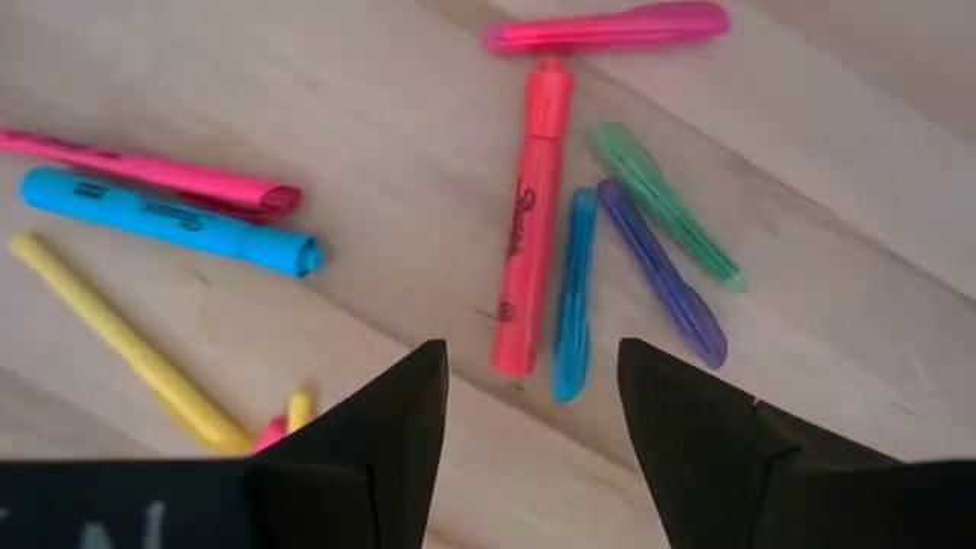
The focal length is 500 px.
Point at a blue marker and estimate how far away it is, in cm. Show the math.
Location: (86, 199)
Endpoints: (167, 241), (177, 201)
Size in the image = √((177 - 167)² + (241 - 201)²) = 41 px
Actual size ≈ 1.7 cm
Distance from the camera = focal length · actual size / size in the image = 500 · 1.7 / 41 = 20.7 cm
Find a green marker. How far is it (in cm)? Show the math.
Location: (626, 159)
Endpoints: (594, 125), (741, 290)
Size in the image = √((741 - 594)² + (290 - 125)²) = 221 px
Actual size ≈ 9.0 cm
Distance from the camera = focal length · actual size / size in the image = 500 · 9.0 / 221 = 20.4 cm
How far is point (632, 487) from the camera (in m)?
0.22
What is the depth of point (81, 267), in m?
0.22
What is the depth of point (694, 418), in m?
0.07
